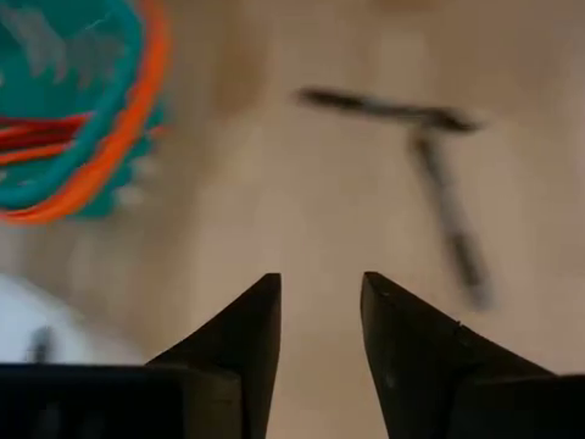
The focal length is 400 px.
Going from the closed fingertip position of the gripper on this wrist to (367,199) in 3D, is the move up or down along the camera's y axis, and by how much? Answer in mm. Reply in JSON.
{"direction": "up", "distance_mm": 35}

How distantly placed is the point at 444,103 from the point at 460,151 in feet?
0.140

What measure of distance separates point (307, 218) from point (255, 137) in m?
0.080

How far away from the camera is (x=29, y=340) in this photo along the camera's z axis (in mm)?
274

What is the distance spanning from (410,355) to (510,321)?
0.222 meters

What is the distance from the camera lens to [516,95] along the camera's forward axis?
30.6 cm

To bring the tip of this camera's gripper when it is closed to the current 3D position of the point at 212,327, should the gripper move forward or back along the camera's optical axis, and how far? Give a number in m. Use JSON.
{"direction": "back", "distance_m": 0.038}

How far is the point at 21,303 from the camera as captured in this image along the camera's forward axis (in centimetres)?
28.3

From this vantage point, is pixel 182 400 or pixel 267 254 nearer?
pixel 182 400

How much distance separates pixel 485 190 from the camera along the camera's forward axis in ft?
0.933

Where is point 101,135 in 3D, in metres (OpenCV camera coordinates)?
(-0.110, -0.048, 0.225)

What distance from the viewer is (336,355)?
25.8cm

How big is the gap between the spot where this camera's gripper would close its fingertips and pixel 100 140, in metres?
0.179

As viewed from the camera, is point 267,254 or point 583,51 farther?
point 583,51

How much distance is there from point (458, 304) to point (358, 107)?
6.44 inches

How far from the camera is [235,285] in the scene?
27.8 centimetres

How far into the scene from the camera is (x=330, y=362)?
257mm

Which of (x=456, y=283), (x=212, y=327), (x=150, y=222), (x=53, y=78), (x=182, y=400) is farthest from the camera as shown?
(x=53, y=78)

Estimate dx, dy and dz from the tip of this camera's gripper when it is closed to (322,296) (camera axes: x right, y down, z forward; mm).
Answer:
(13, 33, 161)

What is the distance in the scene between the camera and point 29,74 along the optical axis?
350 mm

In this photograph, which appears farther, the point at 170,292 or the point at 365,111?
the point at 365,111

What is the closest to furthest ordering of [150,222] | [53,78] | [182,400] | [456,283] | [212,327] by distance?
1. [182,400]
2. [212,327]
3. [456,283]
4. [150,222]
5. [53,78]

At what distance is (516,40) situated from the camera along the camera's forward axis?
12.63 inches

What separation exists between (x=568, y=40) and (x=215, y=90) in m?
0.286

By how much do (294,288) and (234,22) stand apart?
241 millimetres

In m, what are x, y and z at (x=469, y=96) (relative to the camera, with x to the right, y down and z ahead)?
(0.137, -0.095, 0.309)

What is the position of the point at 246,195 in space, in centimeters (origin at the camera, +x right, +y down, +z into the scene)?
(-3.5, -1.8, 29.8)
